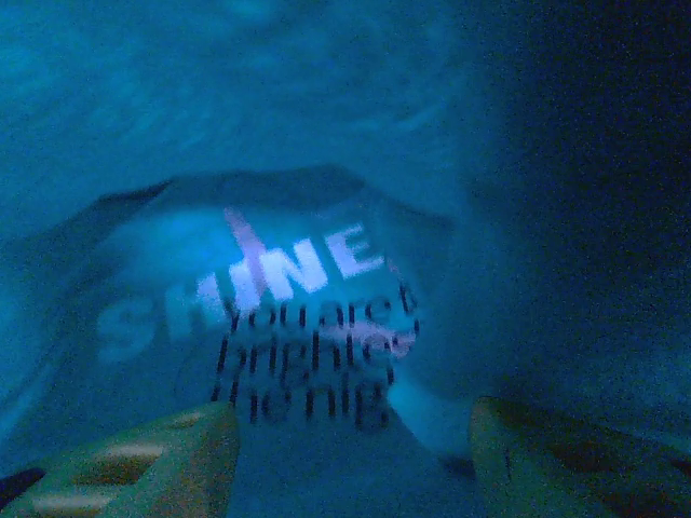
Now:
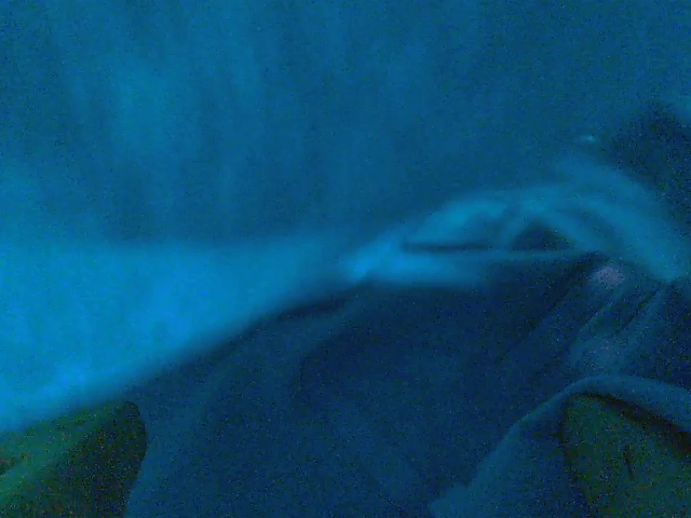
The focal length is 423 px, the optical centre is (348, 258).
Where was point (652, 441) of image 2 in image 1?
on the gripper
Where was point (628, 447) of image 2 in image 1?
on the gripper
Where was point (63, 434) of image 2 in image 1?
on the gripper
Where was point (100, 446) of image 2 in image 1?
on the gripper
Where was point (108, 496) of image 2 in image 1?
on the gripper
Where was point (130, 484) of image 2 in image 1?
on the gripper
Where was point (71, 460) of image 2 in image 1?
on the gripper
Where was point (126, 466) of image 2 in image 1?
on the gripper
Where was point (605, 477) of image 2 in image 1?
on the gripper
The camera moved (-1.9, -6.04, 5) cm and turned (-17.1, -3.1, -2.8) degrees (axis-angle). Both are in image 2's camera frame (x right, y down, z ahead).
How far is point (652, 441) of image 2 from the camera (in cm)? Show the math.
Same point in image 1: it moves with the camera, so can't triangulate
Estimated depth ≈ 6.9 cm
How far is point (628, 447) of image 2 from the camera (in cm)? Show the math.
Same point in image 1: it moves with the camera, so can't triangulate
Estimated depth ≈ 7.3 cm
